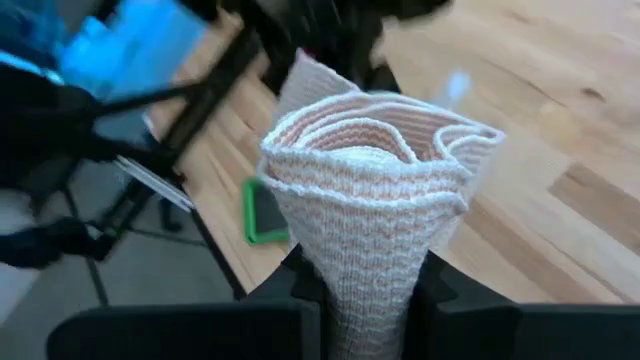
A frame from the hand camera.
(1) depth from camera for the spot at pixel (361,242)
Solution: 70 mm
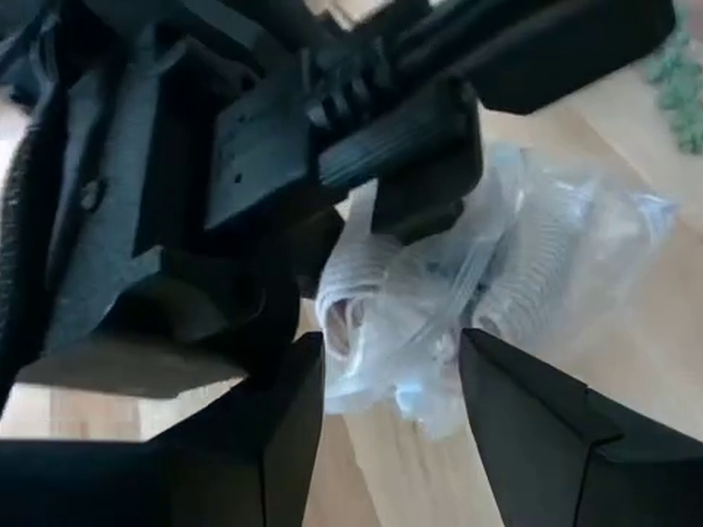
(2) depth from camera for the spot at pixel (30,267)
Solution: 75 mm
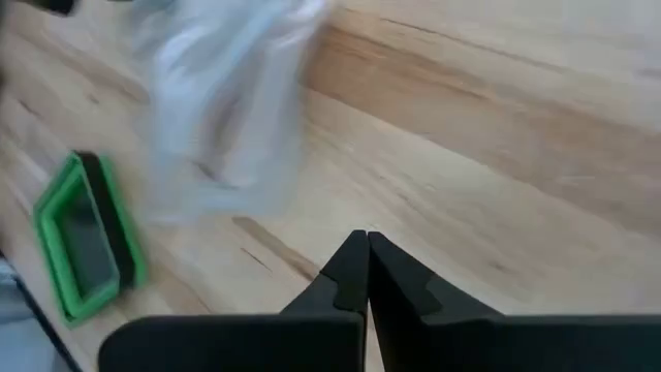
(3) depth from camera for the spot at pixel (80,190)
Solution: 267 mm
